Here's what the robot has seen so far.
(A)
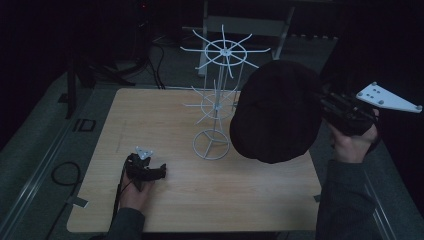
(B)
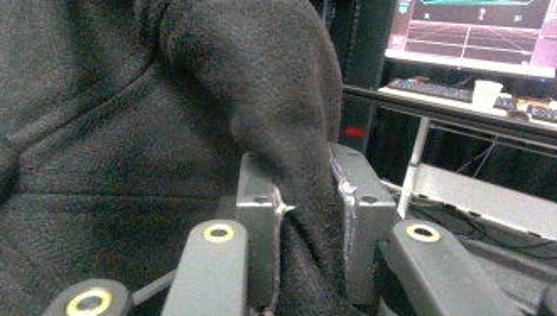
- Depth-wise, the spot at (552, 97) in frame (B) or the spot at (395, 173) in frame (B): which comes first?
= spot at (552, 97) in frame (B)
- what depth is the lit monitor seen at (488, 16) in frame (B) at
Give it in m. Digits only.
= 1.37
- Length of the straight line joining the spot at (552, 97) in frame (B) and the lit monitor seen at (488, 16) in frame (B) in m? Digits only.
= 0.39
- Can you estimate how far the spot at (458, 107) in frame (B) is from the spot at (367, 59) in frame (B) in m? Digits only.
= 0.81
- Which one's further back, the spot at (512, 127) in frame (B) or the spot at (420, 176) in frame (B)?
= spot at (420, 176) in frame (B)
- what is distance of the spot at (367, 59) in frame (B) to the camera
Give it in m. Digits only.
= 1.85
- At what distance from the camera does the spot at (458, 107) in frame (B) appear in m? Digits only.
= 1.12
